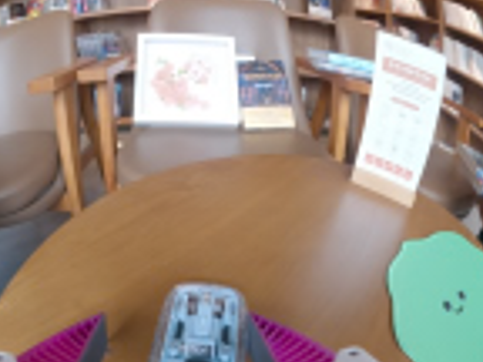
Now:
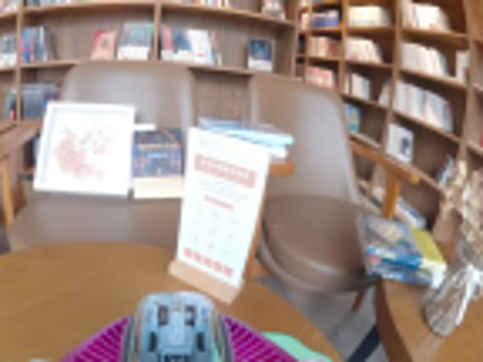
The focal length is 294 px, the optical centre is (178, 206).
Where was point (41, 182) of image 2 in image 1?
[142, 114]
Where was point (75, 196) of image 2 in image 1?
[180, 127]
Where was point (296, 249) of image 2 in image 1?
hidden
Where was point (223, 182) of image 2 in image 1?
[409, 84]
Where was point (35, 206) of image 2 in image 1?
[136, 139]
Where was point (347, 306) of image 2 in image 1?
hidden
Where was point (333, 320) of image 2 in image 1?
hidden
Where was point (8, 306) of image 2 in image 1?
[196, 225]
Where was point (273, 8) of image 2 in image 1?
out of view
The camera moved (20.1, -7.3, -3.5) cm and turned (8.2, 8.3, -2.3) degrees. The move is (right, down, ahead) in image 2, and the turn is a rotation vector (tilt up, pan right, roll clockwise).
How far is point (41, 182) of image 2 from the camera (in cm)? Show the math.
Match in image 1: (142, 114)
Lens distortion: too large to triangulate
Depth ≈ 81.4 cm
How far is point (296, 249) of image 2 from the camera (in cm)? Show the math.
Match in image 1: hidden, so can't triangulate
Depth ≈ 69.4 cm
